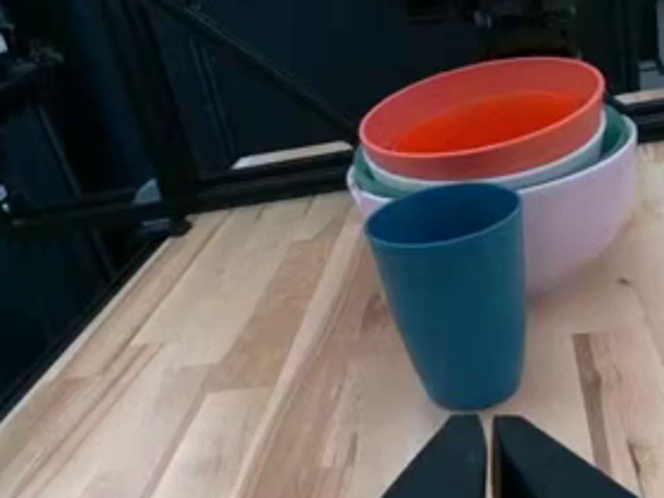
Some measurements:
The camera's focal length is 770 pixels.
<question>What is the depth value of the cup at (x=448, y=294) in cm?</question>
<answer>About 35.4 centimetres.</answer>
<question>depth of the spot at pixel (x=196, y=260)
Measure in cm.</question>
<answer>About 69.9 centimetres.</answer>
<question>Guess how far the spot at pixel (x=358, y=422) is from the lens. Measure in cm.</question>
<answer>About 41.1 centimetres.</answer>
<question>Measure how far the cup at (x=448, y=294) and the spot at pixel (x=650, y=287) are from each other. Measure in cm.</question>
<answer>About 18.2 centimetres.</answer>
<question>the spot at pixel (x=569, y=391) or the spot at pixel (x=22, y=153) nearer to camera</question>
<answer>The spot at pixel (x=569, y=391).</answer>
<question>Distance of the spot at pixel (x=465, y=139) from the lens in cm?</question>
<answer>About 53.5 centimetres.</answer>
